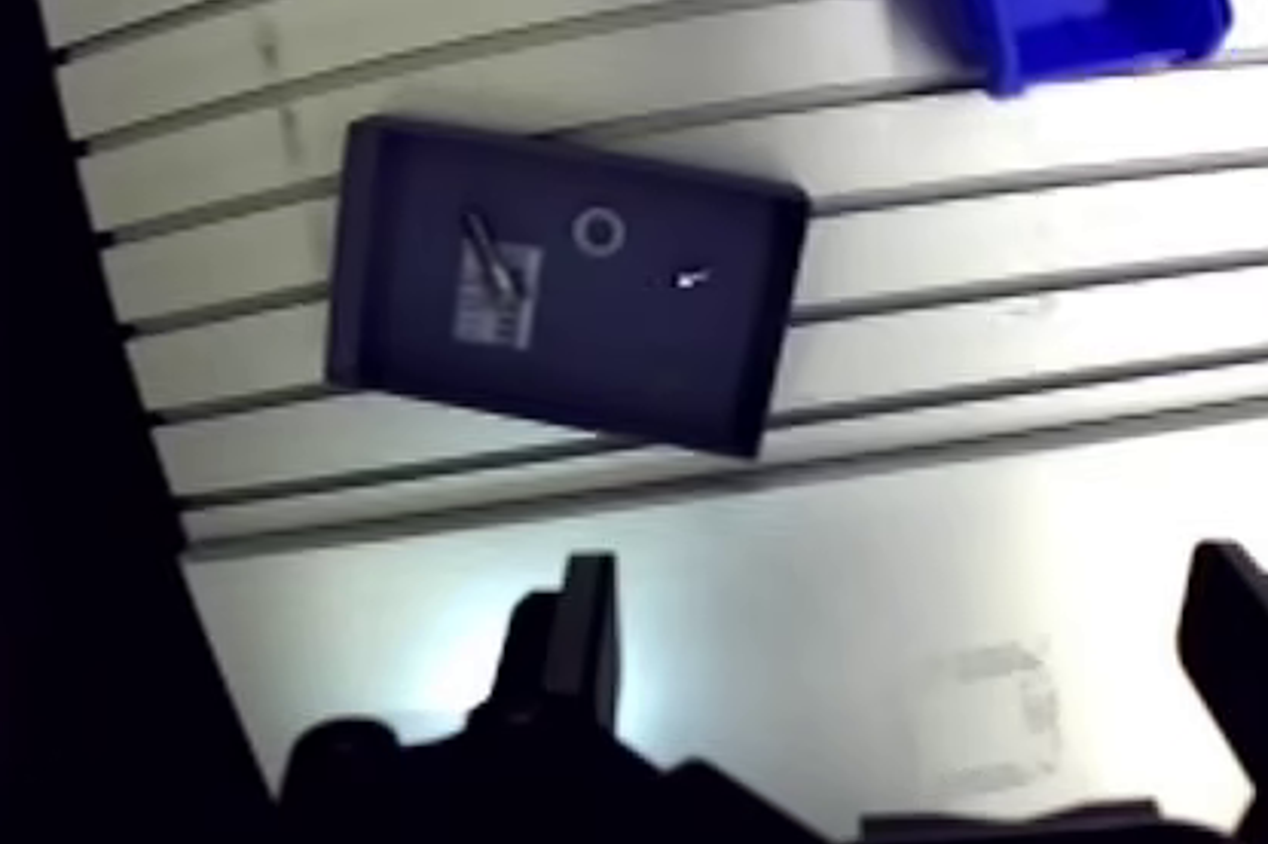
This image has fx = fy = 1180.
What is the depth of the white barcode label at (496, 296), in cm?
57.3
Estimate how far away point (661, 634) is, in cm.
60.2
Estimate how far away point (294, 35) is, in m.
0.506
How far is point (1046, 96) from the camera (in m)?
0.506
